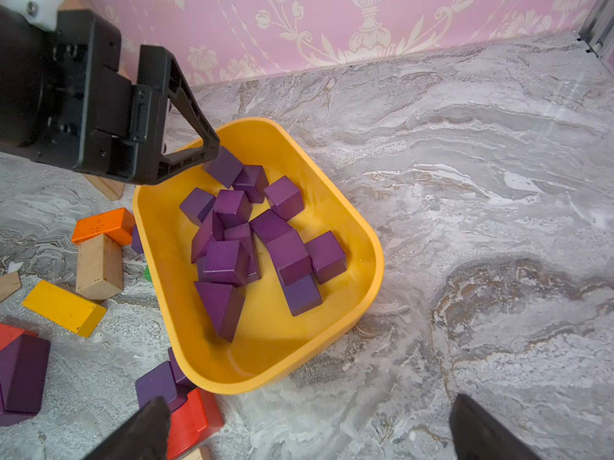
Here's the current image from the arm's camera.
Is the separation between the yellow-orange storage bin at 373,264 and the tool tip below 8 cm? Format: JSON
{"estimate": false}
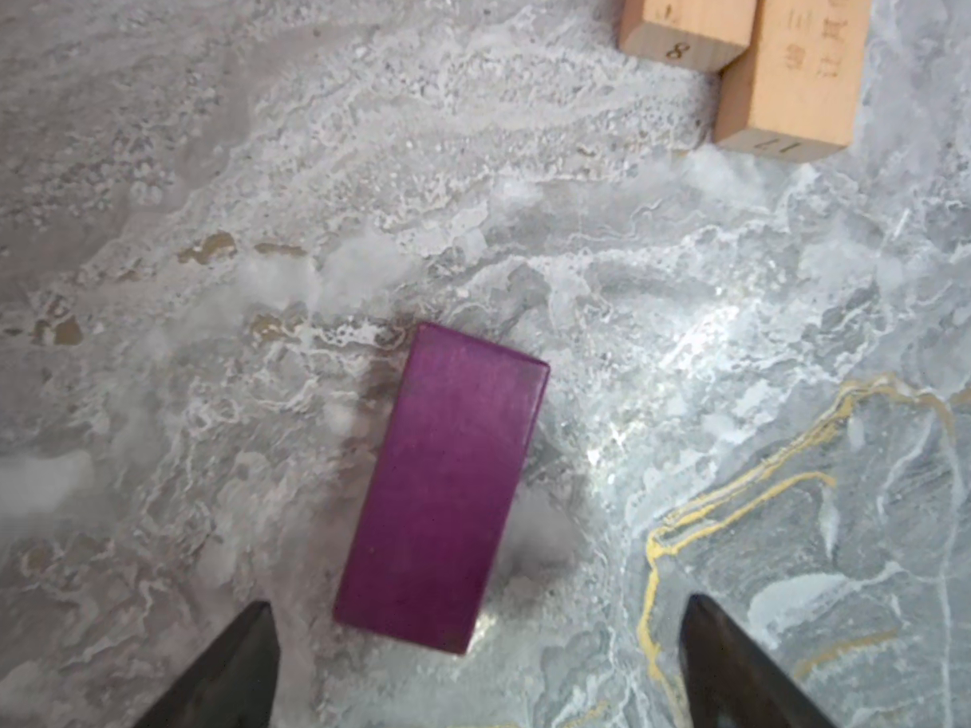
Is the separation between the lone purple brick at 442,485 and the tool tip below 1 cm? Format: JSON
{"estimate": false}
